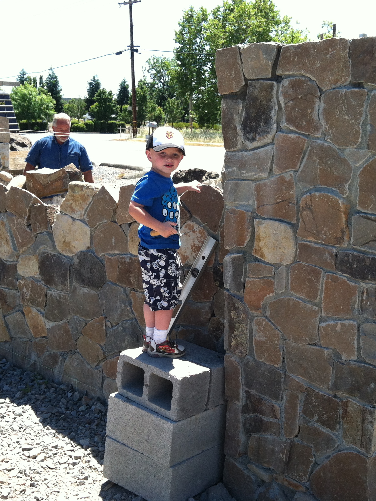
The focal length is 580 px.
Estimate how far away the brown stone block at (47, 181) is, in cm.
504.3
